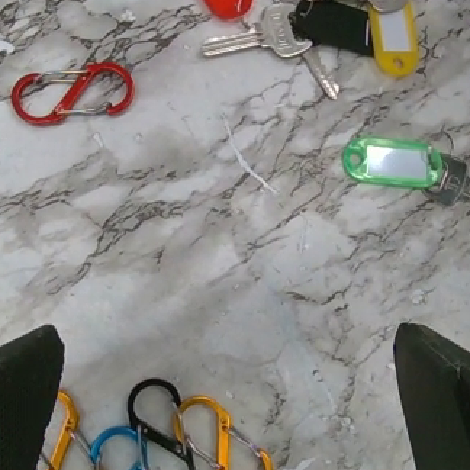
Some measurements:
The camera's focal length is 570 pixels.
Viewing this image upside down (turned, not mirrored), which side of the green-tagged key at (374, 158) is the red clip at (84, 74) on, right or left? right
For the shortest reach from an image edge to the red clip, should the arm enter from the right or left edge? left
